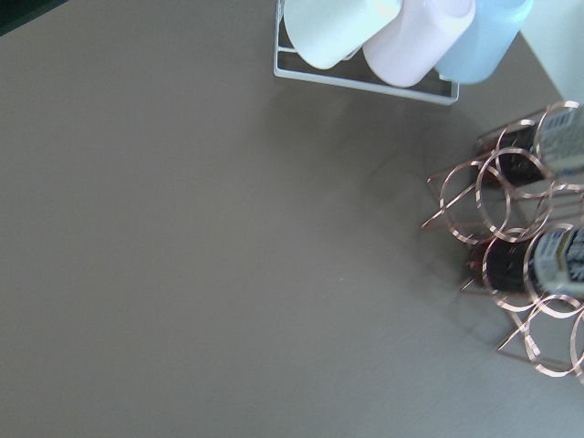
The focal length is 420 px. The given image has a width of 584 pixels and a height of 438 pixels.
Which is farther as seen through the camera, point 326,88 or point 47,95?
point 326,88

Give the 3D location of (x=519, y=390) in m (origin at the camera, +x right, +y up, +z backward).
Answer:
(0.249, -0.185, -0.464)

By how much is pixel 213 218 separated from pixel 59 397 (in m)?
0.211

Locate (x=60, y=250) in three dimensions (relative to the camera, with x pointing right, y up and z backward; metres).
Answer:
(-0.214, -0.027, -0.392)

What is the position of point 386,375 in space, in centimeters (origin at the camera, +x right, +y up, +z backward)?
(9.7, -15.9, -43.7)

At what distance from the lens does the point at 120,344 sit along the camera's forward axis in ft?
1.289

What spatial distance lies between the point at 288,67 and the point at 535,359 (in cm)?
42.0

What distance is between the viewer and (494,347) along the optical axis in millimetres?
464

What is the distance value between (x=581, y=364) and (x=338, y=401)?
29.0 centimetres

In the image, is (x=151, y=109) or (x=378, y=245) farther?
(x=378, y=245)

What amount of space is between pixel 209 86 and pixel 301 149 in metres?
0.114

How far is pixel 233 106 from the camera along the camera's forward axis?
436 mm

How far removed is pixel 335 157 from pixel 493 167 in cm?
18.3

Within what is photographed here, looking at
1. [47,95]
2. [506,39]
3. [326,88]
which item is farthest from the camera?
[326,88]

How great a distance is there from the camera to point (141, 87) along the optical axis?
16.57 inches

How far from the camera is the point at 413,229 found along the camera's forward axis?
1.509ft

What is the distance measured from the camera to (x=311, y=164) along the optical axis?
446mm

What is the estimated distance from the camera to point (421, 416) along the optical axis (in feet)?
1.445

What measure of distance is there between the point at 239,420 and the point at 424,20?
0.381 m

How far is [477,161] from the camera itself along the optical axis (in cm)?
47.8

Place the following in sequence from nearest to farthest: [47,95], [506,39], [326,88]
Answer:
[506,39] → [47,95] → [326,88]

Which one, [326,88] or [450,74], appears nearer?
[450,74]

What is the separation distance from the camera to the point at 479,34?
0.366 metres
